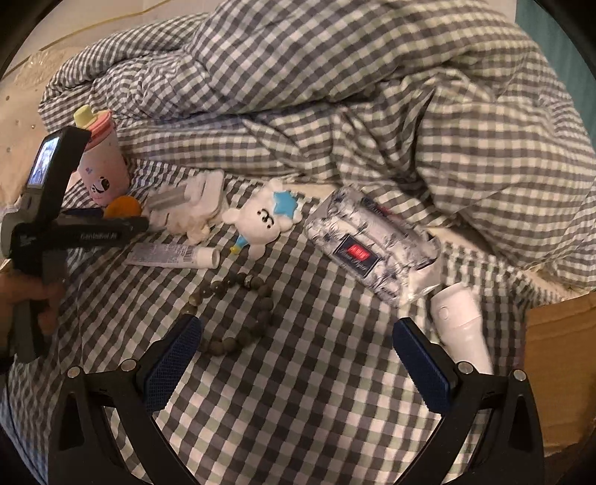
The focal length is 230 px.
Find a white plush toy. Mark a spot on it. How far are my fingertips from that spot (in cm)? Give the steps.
Where the fingertips would meet: pixel (300, 313), depth ≈ 12.9 cm
White plush toy: pixel (270, 213), depth ≈ 20.7 cm
Ahead = object depth - fingertip depth = 20.7 - 12.9 = 7.8 cm
Right of the fingertips ≈ -2.7 cm
Down from the fingertips ≈ -7.0 cm
Straight-line distance = √(ahead² + right² + down²) = √(7.8² + (-2.7)² + (-7.0)²) = 10.8 cm
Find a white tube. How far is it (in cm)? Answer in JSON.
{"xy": [145, 253], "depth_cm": 21.0}
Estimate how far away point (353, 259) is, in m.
0.204
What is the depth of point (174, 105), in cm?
23.0
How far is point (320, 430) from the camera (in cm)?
12.7
